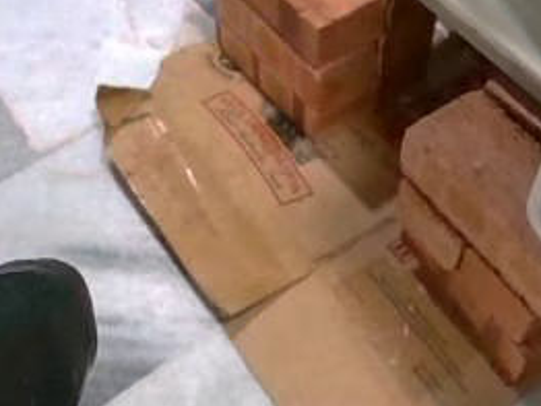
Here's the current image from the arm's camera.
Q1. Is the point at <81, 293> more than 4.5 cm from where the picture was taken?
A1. yes

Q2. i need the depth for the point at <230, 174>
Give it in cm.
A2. about 95.0 cm

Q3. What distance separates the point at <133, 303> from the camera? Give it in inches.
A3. about 33.9 in

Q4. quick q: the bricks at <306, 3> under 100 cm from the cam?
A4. yes

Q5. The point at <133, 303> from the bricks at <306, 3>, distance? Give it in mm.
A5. about 348 mm

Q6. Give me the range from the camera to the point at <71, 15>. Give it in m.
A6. about 1.118 m

